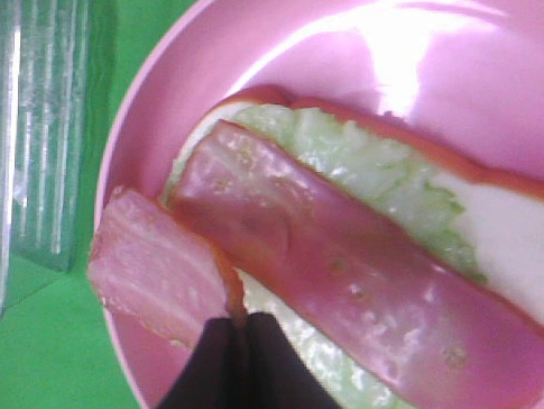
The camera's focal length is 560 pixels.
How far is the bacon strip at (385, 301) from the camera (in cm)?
16.1
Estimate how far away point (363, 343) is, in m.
0.17
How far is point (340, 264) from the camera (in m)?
0.17
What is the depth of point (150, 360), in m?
0.22
